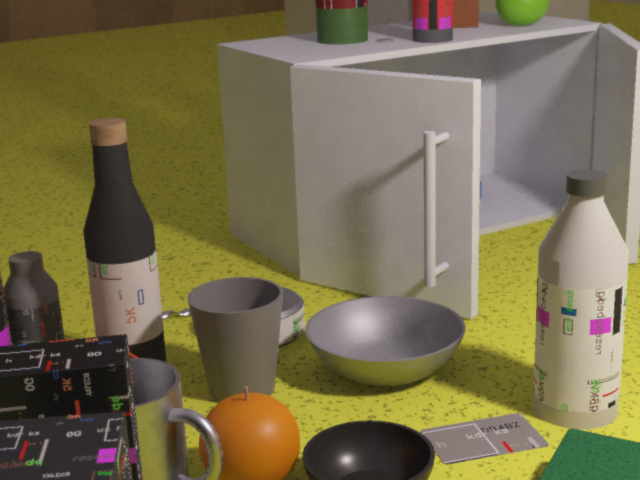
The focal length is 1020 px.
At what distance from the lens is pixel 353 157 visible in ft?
3.38

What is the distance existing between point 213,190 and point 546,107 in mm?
482

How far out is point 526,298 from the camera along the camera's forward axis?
1.06m

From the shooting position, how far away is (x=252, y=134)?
1175 mm

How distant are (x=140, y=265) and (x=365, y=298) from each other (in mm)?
218

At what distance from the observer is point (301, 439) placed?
804mm

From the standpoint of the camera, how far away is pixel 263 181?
117.4 centimetres

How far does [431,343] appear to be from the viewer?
3.052ft

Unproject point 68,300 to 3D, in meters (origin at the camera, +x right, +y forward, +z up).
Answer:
(-0.270, 1.099, -0.065)

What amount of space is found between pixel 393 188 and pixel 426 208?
68 millimetres

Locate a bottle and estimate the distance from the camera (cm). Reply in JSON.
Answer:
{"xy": [580, 310], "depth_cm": 77.0}

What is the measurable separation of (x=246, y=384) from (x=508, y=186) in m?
0.68

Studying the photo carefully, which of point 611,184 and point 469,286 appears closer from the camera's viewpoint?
point 469,286

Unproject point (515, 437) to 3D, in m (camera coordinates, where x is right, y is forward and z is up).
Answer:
(0.152, 0.793, -0.153)

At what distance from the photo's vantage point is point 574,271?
29.98 inches

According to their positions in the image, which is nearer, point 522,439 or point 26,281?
point 522,439

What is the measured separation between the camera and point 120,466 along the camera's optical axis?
443 millimetres

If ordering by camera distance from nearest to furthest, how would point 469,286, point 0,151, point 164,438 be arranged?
point 164,438 < point 469,286 < point 0,151
